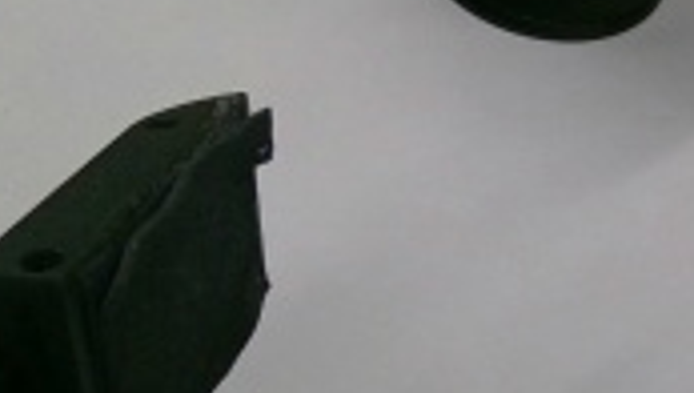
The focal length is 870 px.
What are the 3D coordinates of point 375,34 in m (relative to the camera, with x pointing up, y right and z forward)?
(0.048, 0.009, 0.259)

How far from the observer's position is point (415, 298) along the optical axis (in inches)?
8.21

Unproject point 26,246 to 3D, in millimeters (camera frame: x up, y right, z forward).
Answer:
(-4, -25, 77)

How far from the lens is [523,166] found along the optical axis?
232 millimetres

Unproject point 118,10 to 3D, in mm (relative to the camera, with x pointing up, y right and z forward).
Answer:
(53, -62, 261)

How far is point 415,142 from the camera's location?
23.6 centimetres

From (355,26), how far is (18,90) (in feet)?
0.29

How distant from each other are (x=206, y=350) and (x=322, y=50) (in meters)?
0.17

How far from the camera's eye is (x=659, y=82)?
9.88 inches

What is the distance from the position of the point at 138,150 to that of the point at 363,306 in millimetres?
122

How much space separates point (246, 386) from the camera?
19.6 centimetres

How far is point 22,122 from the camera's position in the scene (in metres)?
0.24

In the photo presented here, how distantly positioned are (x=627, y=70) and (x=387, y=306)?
4.27 inches

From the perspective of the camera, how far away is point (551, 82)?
250 millimetres

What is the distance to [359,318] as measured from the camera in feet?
0.68

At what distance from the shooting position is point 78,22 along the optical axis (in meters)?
0.26

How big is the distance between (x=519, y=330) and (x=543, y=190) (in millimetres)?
42
